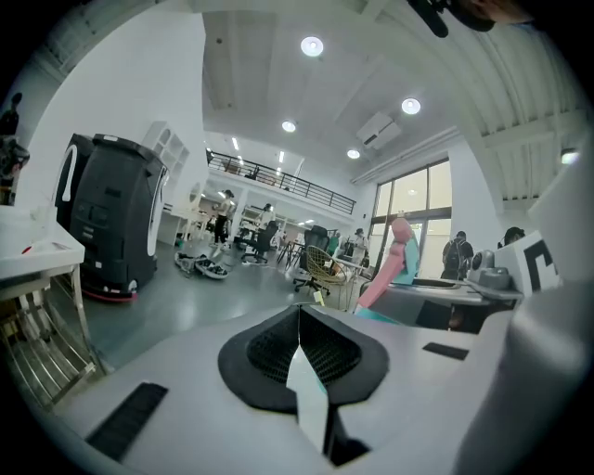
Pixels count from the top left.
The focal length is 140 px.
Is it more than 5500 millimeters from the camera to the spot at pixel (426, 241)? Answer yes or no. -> No.
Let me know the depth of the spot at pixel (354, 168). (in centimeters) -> Approximately 603.3 centimeters.
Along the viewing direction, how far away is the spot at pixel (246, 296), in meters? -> Somewhere near 1.451 meters.
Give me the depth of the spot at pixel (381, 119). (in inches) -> It's about 129.5 inches away.
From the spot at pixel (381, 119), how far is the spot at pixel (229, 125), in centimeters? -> Approximately 575.6 centimeters.
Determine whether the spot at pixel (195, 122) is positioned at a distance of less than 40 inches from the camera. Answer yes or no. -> No.
